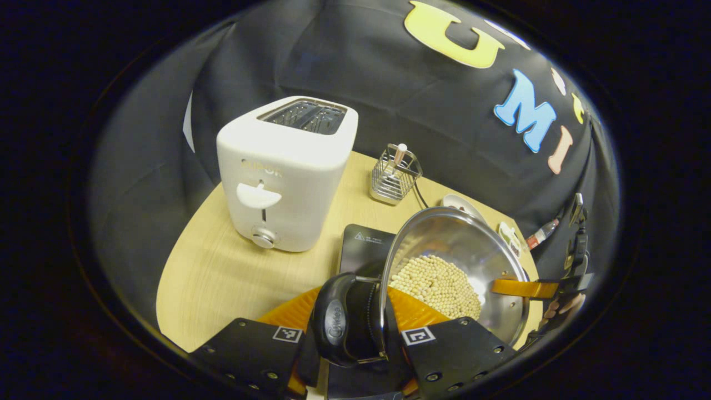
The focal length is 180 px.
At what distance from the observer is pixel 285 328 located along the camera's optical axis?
64mm

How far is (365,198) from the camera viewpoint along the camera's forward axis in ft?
1.259

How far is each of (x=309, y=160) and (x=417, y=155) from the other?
51.2cm

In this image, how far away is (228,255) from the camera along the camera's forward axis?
0.190 metres

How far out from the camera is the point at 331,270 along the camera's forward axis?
0.238m

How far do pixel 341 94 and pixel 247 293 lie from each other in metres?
0.527

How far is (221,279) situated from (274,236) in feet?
0.360

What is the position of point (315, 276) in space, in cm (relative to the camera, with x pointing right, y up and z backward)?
(-5.4, -11.4, -22.3)

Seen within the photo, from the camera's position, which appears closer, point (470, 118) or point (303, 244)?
point (303, 244)

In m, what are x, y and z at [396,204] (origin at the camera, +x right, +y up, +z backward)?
(0.095, -0.002, -0.402)

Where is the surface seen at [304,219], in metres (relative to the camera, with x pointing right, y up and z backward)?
(-0.051, -0.017, -0.173)

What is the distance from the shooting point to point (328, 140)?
145 millimetres

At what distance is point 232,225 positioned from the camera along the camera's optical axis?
0.224m

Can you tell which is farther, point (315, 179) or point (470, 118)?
point (470, 118)

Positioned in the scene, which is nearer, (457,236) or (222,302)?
(222,302)

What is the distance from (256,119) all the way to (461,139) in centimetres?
60.1

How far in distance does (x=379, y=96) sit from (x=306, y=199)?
43.0 cm

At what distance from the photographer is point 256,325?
0.061 meters

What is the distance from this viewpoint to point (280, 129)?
133 millimetres

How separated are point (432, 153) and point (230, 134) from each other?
0.582 m

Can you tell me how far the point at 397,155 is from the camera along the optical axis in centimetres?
28.2

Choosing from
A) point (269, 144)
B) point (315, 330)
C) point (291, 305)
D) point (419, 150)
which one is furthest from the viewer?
point (419, 150)

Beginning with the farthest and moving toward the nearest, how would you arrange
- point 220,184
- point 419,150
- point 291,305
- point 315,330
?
point 419,150 → point 220,184 → point 291,305 → point 315,330
